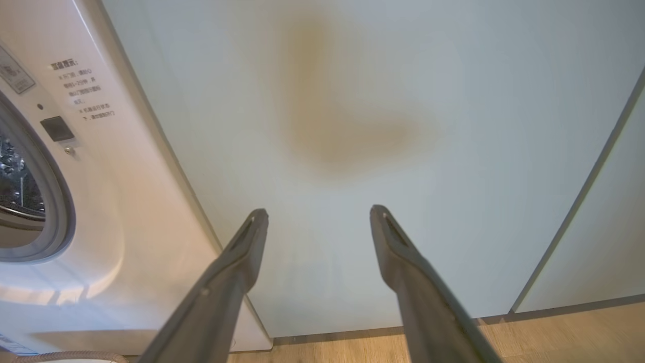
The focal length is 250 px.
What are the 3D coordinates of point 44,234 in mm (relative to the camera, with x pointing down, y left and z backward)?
(68, 355, -299)

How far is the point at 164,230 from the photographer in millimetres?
272

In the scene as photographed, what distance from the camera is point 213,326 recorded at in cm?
6.2

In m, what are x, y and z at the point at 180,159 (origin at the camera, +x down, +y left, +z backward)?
(-0.020, 0.128, -0.223)

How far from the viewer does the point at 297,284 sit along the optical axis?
340 millimetres

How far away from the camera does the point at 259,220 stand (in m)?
0.097

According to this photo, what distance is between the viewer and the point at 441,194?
0.853 feet

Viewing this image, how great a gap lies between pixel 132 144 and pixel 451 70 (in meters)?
0.270

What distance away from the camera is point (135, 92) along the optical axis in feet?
0.623

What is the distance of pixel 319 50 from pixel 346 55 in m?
0.020

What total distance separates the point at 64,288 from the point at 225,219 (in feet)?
1.083

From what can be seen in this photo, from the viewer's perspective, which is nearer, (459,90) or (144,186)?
(459,90)

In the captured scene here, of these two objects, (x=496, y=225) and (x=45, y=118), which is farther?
(x=496, y=225)

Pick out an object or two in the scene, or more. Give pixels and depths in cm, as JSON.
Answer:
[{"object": "cabinet", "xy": [403, 127], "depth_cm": 21.5}]

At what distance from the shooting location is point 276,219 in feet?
0.884

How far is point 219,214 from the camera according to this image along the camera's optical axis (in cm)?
26.3

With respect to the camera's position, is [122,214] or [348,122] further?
[122,214]

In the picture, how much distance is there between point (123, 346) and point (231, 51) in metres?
0.568
